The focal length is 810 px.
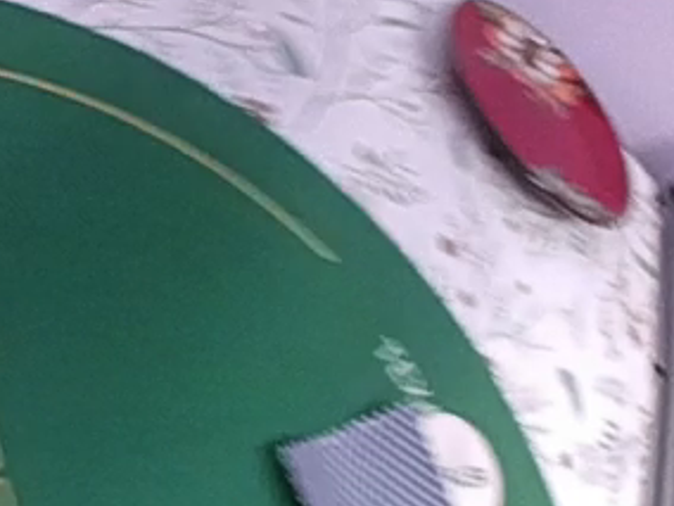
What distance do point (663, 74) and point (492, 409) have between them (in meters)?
0.381

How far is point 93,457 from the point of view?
0.204 m

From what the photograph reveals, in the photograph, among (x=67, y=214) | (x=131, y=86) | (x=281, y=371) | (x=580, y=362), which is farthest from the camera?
(x=580, y=362)

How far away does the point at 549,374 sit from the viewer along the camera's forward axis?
0.360 m

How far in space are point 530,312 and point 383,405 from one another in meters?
0.123

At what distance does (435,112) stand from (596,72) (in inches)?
9.78

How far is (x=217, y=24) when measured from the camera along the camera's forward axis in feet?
1.095

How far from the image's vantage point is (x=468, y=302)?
34.7cm

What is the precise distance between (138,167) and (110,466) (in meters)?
0.104

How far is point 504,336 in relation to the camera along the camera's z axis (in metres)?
0.352

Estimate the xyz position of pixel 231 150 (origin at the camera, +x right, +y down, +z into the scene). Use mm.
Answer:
(-38, -38, 296)

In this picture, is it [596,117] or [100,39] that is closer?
[100,39]

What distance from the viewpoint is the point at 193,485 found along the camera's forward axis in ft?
0.717

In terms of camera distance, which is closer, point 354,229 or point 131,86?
point 131,86

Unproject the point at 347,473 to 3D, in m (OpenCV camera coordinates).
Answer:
(0.004, 0.069, 0.246)

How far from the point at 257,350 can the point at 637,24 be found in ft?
1.457

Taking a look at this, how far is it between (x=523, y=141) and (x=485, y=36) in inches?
3.06

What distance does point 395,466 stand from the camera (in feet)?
0.867

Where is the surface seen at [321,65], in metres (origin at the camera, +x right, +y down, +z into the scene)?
(-0.006, -0.086, 0.366)

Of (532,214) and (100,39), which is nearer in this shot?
(100,39)

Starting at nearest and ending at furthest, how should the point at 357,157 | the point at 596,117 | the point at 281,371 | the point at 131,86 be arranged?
1. the point at 281,371
2. the point at 131,86
3. the point at 357,157
4. the point at 596,117

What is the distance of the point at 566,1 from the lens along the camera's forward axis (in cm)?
57.0

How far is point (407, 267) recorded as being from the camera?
0.326 metres
